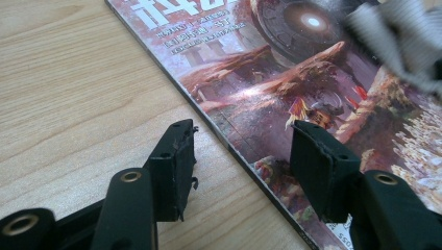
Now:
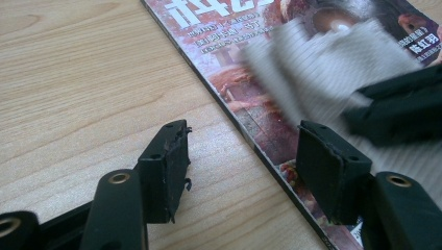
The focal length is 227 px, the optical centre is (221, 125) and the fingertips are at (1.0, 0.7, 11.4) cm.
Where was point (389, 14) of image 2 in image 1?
[355, 6]
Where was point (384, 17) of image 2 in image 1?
[351, 10]
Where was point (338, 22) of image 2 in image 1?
[308, 16]
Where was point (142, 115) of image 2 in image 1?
[110, 121]
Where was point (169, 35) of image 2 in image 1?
[137, 38]
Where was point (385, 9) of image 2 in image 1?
[351, 2]
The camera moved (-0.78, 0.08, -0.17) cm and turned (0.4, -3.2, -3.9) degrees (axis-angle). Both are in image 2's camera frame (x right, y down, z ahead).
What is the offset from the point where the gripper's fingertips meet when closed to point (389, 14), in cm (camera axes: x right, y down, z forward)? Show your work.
Same point in image 1: (355, 6)
Lens distortion: small
Corrected for the turn = (355, 6) rotated by (-0.4, 3.2, 3.9) degrees = (380, 14)
Disparity in x = 380 - 389 = -9 px, too small to triangulate
Estimated depth ≈ 18.6 cm
Right of the camera ≈ 13.9 cm
Down from the camera ≈ -9.2 cm
Offset = (right, down, depth) - fingertips = (13.9, -9.2, 18.6) - (1.0, 0.7, 11.4) = (12.9, -9.9, 7.2) cm
Would closing now pinch that exact spot? no
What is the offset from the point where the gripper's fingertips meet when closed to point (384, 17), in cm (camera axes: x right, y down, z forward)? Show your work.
Same point in image 1: (351, 10)
Lens distortion: small
Corrected for the turn = (351, 10) rotated by (-0.4, 3.2, 3.9) degrees = (376, 18)
Disparity in x = 376 - 384 = -8 px, too small to triangulate
Estimated depth ≈ 18.4 cm
Right of the camera ≈ 13.4 cm
Down from the camera ≈ -8.9 cm
Offset = (right, down, depth) - fingertips = (13.4, -8.9, 18.4) - (1.0, 0.7, 11.4) = (12.4, -9.6, 7.0) cm
Would closing now pinch that exact spot? no
